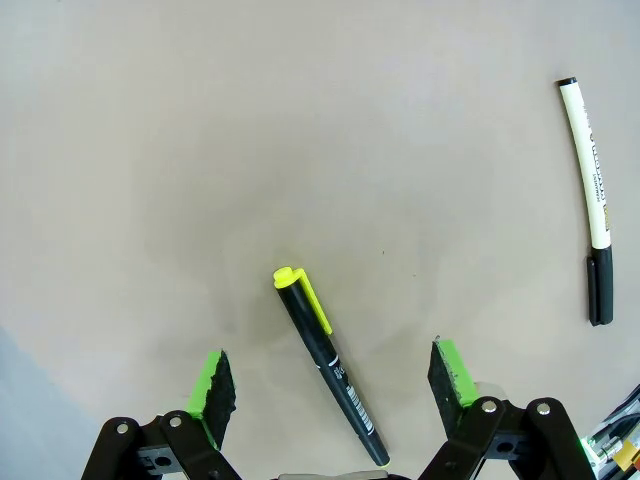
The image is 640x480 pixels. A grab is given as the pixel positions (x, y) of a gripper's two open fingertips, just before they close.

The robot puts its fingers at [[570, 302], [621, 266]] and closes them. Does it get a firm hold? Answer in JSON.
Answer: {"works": true}

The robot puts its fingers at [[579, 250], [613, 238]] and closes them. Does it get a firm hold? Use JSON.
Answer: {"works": true}

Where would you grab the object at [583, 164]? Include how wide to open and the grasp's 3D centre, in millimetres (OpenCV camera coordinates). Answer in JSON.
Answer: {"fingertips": [[566, 255], [619, 218]], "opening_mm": 45, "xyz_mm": [147, -4, 153]}

